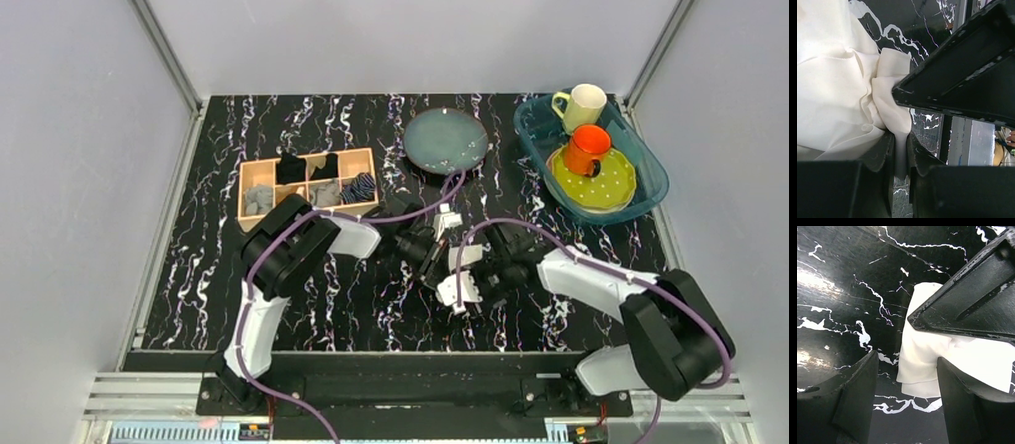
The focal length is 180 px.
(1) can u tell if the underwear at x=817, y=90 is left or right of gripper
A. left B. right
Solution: A
